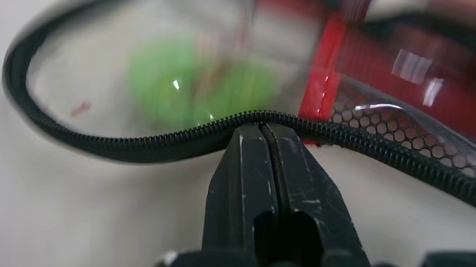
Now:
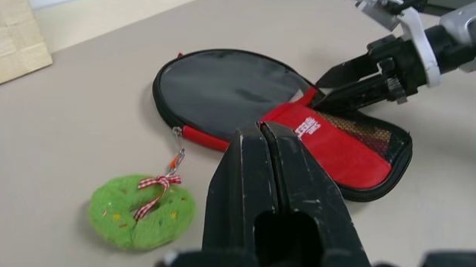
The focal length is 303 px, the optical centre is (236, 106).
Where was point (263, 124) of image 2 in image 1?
on the gripper
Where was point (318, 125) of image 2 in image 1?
moved
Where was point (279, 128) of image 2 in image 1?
on the gripper
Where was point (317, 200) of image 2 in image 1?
on the gripper
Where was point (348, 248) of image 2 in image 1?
on the gripper
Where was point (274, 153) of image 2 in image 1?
on the gripper
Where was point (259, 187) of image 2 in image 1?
on the gripper
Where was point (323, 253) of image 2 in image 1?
on the gripper
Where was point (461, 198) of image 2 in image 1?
out of view
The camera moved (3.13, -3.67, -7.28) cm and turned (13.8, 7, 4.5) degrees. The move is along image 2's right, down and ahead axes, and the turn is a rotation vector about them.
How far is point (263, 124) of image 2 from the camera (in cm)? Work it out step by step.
In image 1: it moves with the camera, so can't triangulate
Depth ≈ 8.9 cm
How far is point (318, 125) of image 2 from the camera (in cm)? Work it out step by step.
In image 1: it moved, so can't triangulate
Depth ≈ 28.9 cm
